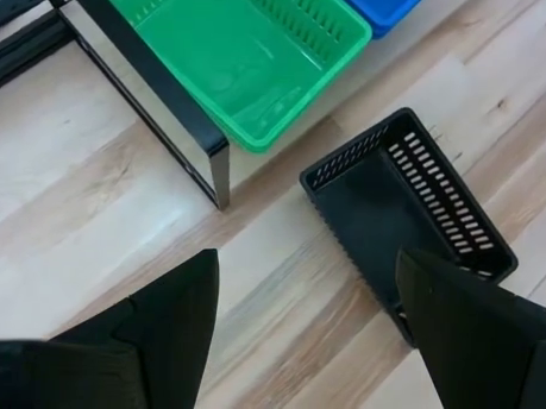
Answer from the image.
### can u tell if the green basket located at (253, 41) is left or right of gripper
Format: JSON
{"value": "left"}

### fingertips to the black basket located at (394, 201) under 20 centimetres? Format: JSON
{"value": false}

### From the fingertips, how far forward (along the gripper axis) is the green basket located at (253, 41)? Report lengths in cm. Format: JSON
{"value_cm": 22.6}

